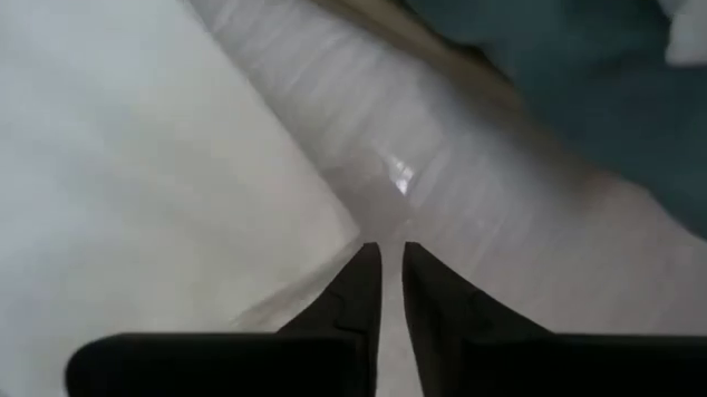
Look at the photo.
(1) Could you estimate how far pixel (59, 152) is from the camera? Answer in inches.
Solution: 5.6 inches.
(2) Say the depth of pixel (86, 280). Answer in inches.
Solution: 5.7 inches.
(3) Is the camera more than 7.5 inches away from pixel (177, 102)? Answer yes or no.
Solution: No.
